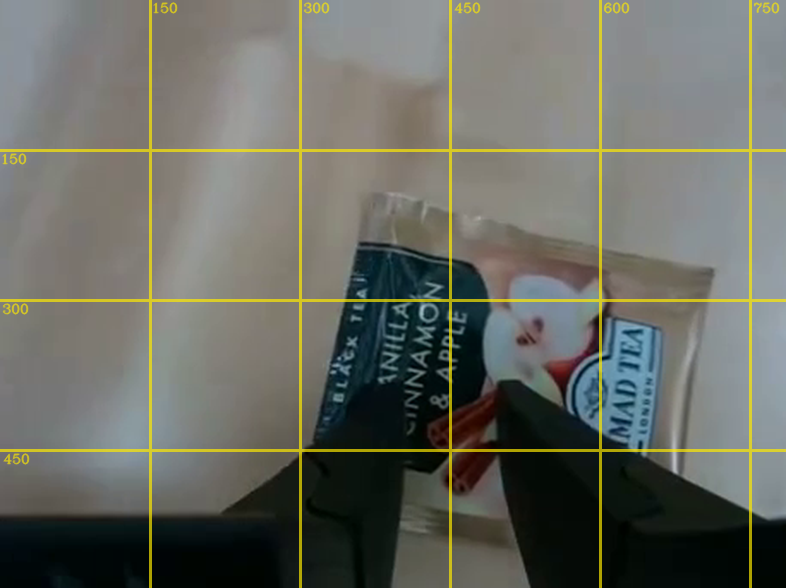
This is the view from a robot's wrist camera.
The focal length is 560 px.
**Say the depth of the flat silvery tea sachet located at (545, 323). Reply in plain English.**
10.1 centimetres from the camera.

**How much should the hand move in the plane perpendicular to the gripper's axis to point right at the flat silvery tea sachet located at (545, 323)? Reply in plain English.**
Adjust 1.6 centimetres right and 1.9 centimetres up.

